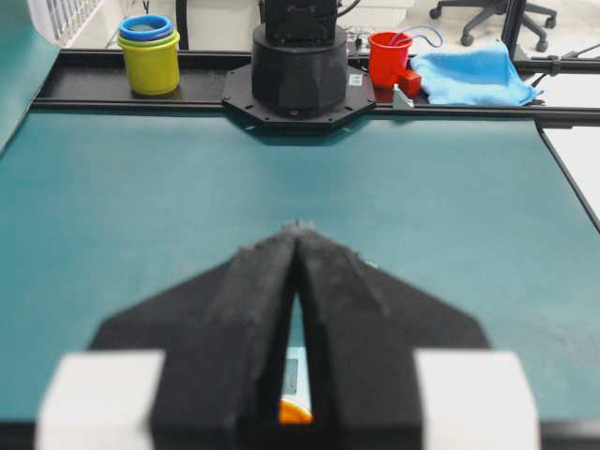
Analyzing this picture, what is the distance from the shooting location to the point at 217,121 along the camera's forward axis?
720mm

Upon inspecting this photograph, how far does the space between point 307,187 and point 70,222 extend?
23.1 cm

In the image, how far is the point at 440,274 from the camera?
50.3 cm

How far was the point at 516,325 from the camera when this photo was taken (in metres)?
0.454

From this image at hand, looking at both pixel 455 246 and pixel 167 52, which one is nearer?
pixel 455 246

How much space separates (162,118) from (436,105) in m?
0.338

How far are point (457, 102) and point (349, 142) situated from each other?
180mm

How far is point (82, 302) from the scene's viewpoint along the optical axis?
0.468 metres

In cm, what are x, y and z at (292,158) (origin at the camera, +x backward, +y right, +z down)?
(-65.1, 0.4, -6.8)

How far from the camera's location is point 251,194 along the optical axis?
594 millimetres

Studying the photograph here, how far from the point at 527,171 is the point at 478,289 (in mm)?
215

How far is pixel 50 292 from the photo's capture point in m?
0.479

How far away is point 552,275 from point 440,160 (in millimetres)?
197

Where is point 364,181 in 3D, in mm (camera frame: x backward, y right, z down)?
(-617, 77, -41)

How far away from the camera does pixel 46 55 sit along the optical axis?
2.606 ft

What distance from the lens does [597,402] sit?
1.295ft

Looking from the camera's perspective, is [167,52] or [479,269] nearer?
[479,269]

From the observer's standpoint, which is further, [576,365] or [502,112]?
[502,112]

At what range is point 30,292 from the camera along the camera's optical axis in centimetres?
47.8

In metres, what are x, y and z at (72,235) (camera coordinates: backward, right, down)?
(-0.538, -0.196, 0.013)

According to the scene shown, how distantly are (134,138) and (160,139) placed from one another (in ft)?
0.101
